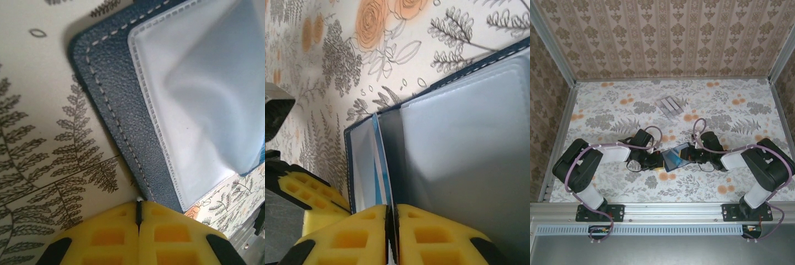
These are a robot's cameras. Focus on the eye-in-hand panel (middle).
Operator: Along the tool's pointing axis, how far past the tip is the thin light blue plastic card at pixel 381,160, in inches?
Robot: 1.1
